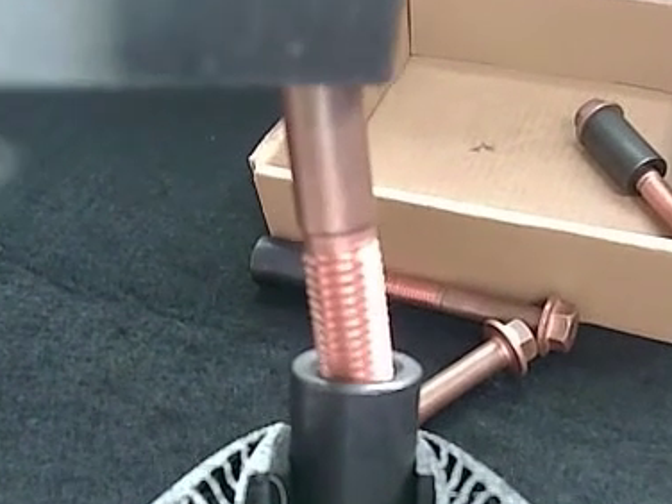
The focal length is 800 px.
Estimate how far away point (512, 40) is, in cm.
37.2
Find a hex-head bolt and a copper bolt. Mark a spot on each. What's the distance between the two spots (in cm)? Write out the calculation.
Hex-head bolt: at (610, 138), depth ≈ 32.2 cm
Copper bolt: at (327, 138), depth ≈ 10.3 cm
Difference in the image plane ≈ 10.7 cm
Depth difference = 32.2 − 10.3 = 21.9 cm
Total distance = √(difference in the image plane² + depth difference²) = √(10.7² + 21.9²) = 24.4 cm
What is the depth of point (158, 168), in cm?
35.6
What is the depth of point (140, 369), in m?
0.276
